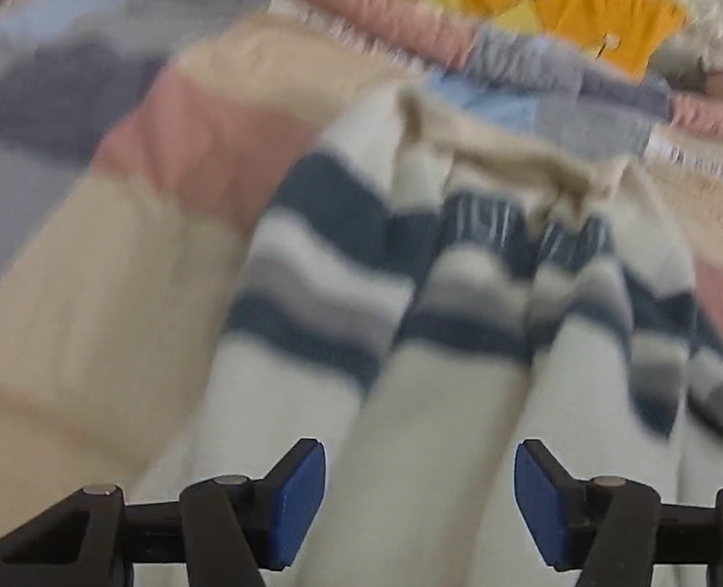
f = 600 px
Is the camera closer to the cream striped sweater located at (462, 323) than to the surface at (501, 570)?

no

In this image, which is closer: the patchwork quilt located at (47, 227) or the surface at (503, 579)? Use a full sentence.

The nearer to the camera, of the patchwork quilt located at (47, 227) and the surface at (503, 579), is the surface at (503, 579).

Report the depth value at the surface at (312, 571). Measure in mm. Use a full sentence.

The surface at (312, 571) has a depth from the camera of 272 millimetres.

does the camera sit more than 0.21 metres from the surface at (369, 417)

yes

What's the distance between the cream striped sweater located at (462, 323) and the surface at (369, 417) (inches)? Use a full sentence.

The vector from the cream striped sweater located at (462, 323) to the surface at (369, 417) has a length of 3.4 inches.

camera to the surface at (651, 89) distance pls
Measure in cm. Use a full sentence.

The surface at (651, 89) sits 77.6 centimetres from the camera.

